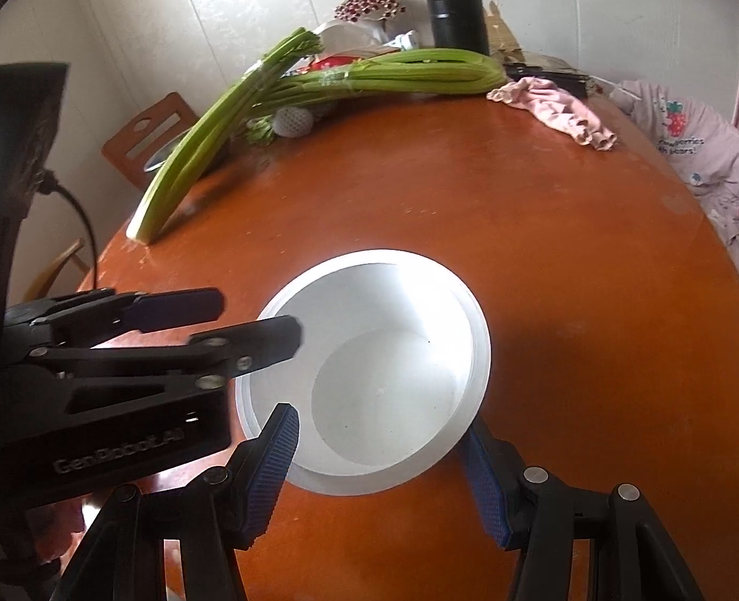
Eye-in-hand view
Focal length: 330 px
Which sits closer to the camera, the spot at (511, 122) or the spot at (120, 366), in this frame? The spot at (120, 366).
What distance separates the spot at (265, 279) from the camera? In meters, please. 0.257 m.
The spot at (323, 501) is how far from the camera? In meters, please. 0.144 m.
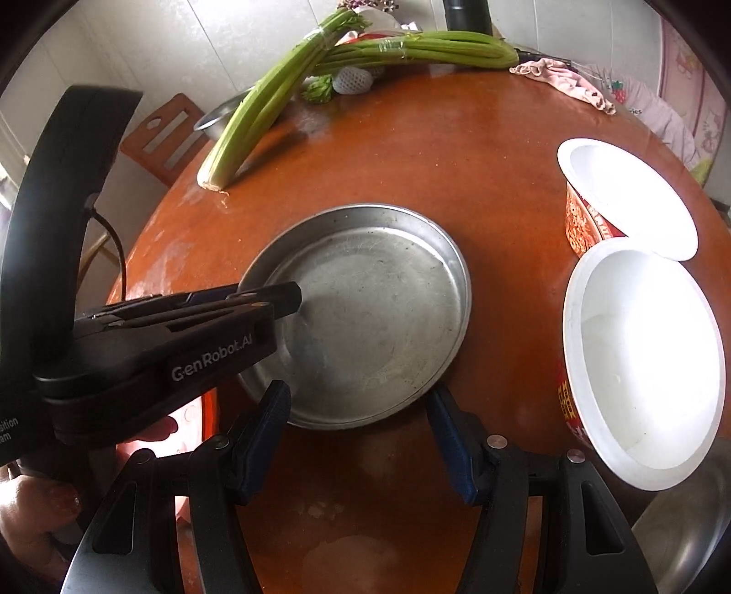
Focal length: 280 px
Which sits closer to the camera, the spot at (308, 146) or the spot at (497, 290), in this frame? The spot at (497, 290).
What distance separates the spot at (248, 164) from the camera? In meters, please. 0.312 m.
The spot at (328, 95) is how far from the camera? In meters, please. 0.361 m.
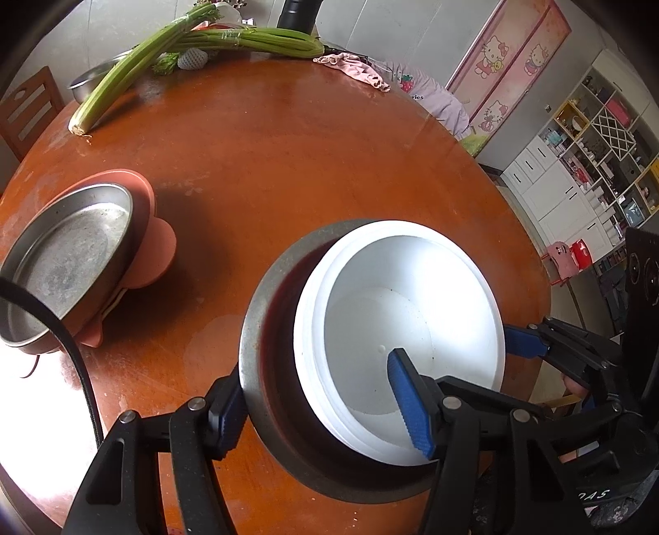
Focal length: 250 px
Which sits closer to the camera, the spot at (157, 308) or the spot at (473, 450), in this frame? The spot at (473, 450).
What distance separates the spot at (413, 357) from the camera? In meters, please. 0.140 m.
The spot at (379, 175) is how far from the camera? In meters, please. 0.254 m.
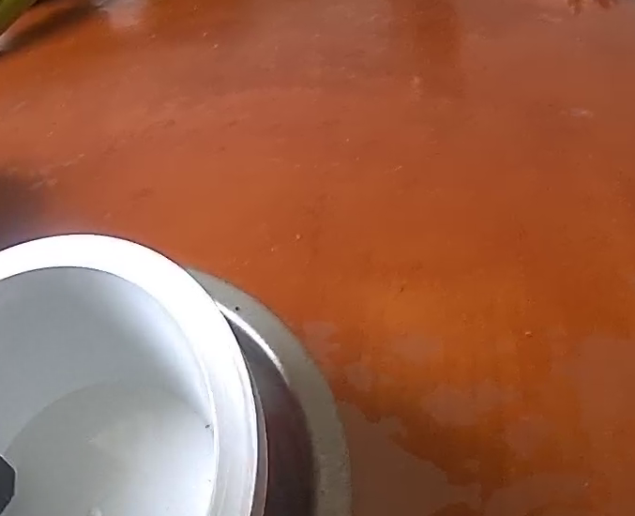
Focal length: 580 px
Which sits closer to the camera, the spot at (242, 156) or the spot at (431, 62), in this frame? The spot at (242, 156).
What distance separates the spot at (447, 515) from the camera? In meters, please. 0.150 m.
The spot at (586, 484) is how far from the camera? In meters, please. 0.154 m.
